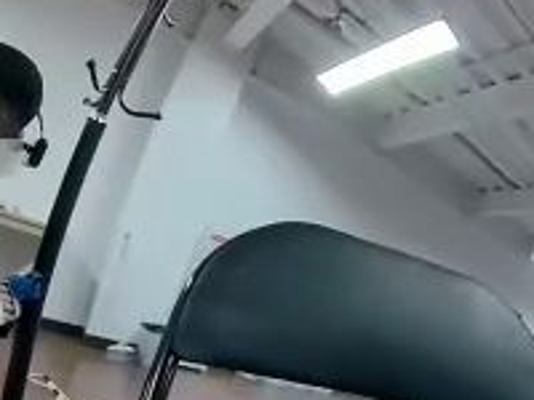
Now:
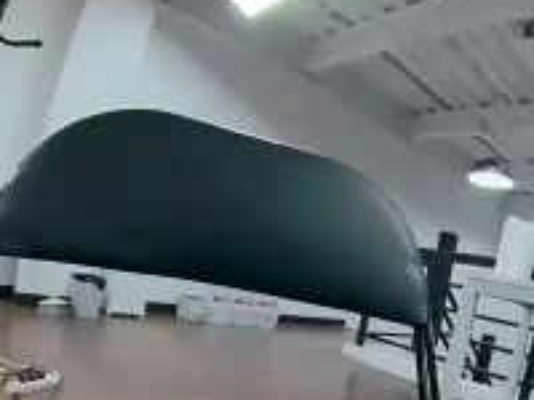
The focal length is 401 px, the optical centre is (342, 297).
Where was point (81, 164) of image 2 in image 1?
[254, 274]
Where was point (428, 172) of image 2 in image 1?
[494, 250]
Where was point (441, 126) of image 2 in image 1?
[507, 205]
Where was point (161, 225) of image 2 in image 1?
[329, 341]
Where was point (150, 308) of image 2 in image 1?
hidden
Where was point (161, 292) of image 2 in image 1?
hidden
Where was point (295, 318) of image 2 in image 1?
hidden
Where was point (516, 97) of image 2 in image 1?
out of view
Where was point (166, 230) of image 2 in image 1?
[333, 347]
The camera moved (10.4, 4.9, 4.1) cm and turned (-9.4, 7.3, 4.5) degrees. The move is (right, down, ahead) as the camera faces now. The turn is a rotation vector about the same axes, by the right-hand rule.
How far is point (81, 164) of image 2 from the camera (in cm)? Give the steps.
Match in image 1: (254, 274)
Lens distortion: too large to triangulate
Depth by eye ≈ 32.6 cm
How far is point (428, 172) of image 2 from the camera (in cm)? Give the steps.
Match in image 1: (494, 250)
Lens distortion: small
Corrected for the turn = (494, 250) rotated by (9.4, -7.3, -4.5) degrees = (435, 175)
Disparity in x = 435 - 428 = 7 px, too small to triangulate
Depth by eye ≈ 505.1 cm
